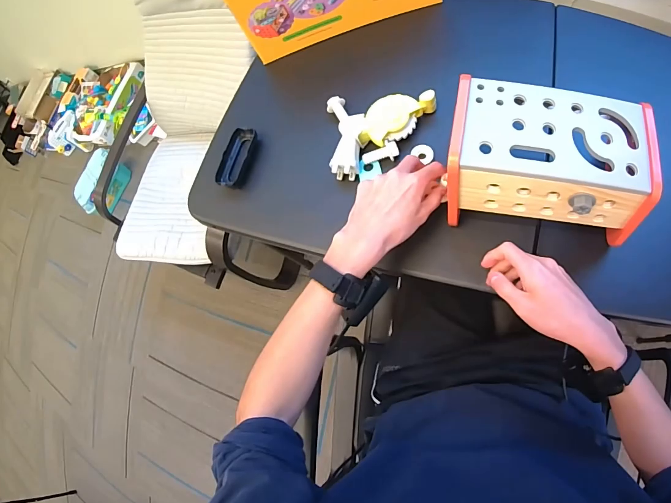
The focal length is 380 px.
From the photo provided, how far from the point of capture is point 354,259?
1.348ft

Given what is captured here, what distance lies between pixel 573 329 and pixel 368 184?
0.29 metres

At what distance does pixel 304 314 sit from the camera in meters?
0.39

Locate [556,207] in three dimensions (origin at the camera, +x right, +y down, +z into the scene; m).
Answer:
(0.258, -0.049, 0.386)

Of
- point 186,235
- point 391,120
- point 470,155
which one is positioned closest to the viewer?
point 470,155

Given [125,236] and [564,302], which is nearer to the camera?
[564,302]

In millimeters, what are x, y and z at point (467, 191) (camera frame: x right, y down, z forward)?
(153, -69, 413)

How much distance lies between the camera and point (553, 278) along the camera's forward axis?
0.34 m

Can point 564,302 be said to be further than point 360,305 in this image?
No

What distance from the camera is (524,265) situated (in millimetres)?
361

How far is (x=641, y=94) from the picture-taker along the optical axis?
0.46m

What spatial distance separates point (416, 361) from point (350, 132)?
376mm

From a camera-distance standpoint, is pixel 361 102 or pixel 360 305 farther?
pixel 361 102

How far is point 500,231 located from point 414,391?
274 millimetres

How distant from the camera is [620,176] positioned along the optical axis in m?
0.31

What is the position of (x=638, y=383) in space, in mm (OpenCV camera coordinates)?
(300, 148, 277)

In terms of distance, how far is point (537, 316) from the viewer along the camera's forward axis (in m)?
0.34

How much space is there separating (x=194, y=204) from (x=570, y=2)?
4.455 feet

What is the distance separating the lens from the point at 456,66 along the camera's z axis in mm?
567

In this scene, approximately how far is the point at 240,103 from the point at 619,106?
0.66 m

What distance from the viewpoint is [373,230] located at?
16.54 inches

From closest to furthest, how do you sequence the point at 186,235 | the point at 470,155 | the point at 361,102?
the point at 470,155, the point at 361,102, the point at 186,235

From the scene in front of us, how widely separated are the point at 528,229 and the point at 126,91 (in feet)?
6.54
